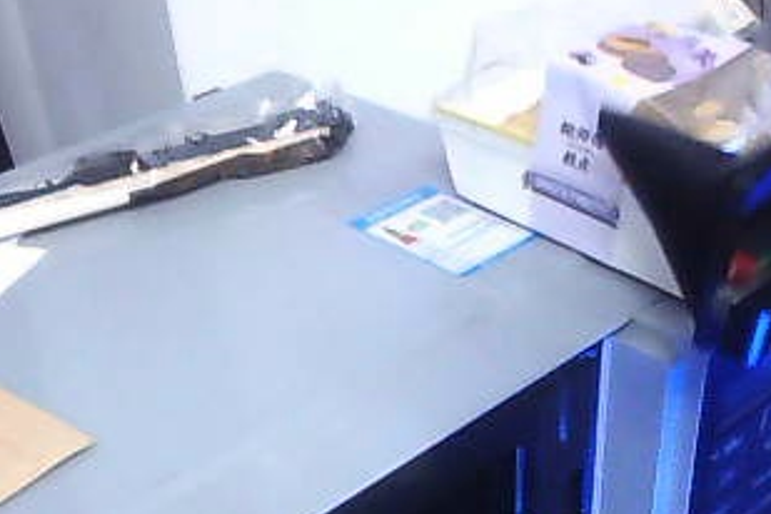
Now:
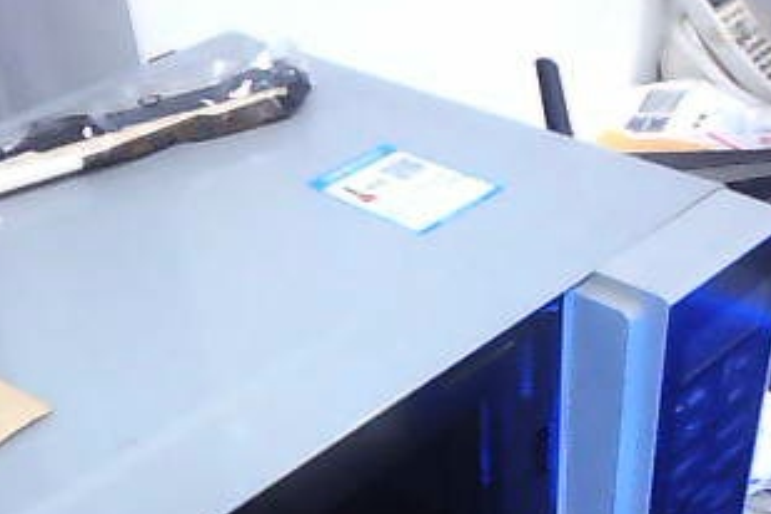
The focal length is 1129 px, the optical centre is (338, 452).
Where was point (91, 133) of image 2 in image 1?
[137, 169]
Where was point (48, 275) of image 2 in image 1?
[92, 308]
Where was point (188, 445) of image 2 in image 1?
[227, 481]
